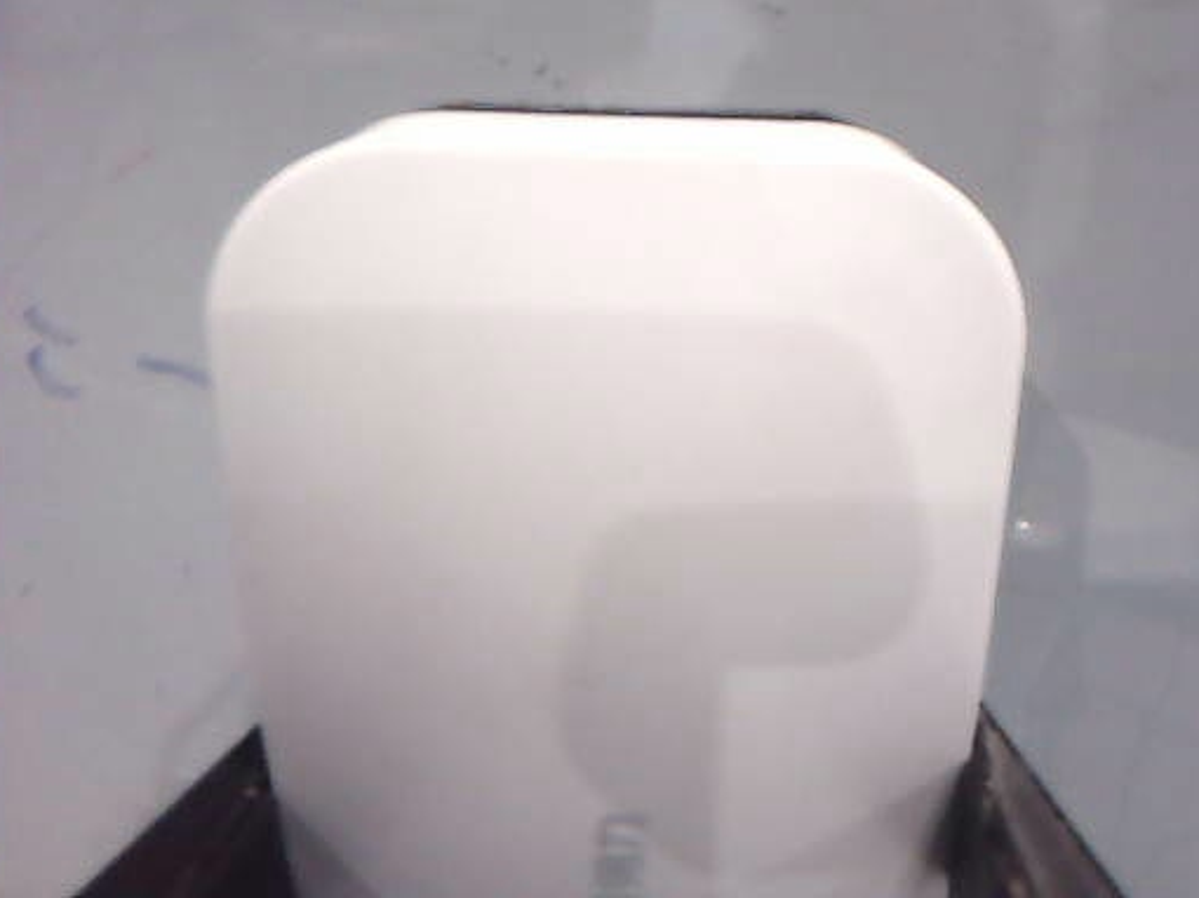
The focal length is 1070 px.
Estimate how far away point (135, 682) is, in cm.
21.5
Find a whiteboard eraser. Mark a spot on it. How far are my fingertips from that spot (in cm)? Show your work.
Where the fingertips would meet: at (632, 746), depth ≈ 9.6 cm
Whiteboard eraser: at (614, 499), depth ≈ 7.3 cm
Forward = object depth − fingertip depth = 7.3 − 9.6 = -2.3 cm
Right of the fingertips ≈ 0.1 cm
Down from the fingertips ≈ -2.6 cm
Straight-line distance = √(forward² + right² + down²) = √((-2.3)² + 0.1² + (-2.6)²) = 3.5 cm
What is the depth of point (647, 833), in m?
0.083
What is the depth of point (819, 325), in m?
0.070
